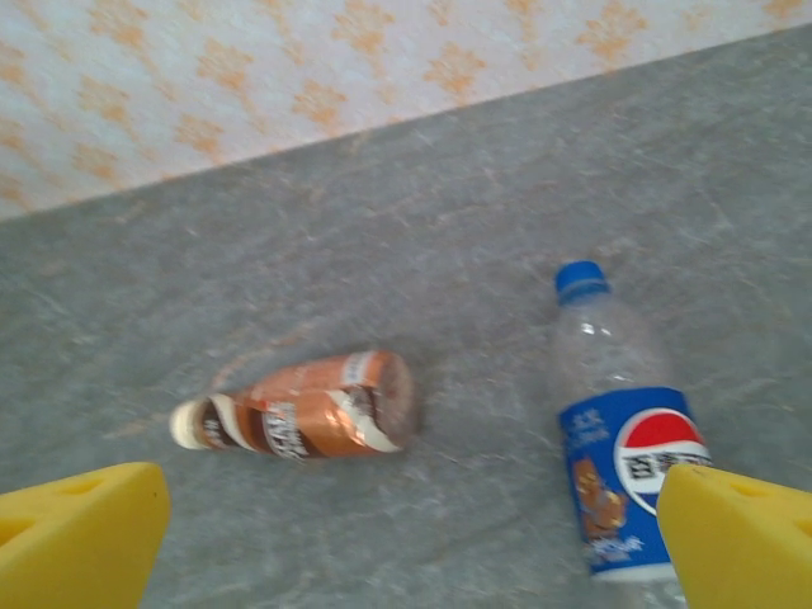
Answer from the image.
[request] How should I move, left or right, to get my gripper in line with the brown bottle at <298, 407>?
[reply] Left
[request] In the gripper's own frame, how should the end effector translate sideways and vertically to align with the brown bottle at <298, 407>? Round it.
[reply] Left: 6 cm, down: 10 cm
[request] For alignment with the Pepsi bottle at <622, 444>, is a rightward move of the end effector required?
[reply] Yes
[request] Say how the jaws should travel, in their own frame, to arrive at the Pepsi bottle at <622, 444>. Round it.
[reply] Right: 9 cm, down: 8 cm, forward: 10 cm
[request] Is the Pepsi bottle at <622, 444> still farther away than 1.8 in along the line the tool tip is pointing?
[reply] Yes
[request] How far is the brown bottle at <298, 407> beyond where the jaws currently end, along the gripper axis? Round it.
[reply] 16 cm
